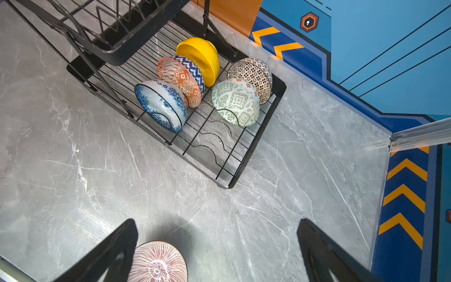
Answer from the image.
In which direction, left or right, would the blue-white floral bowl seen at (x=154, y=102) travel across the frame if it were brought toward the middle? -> right
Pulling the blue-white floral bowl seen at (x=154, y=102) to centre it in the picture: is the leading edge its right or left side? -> right
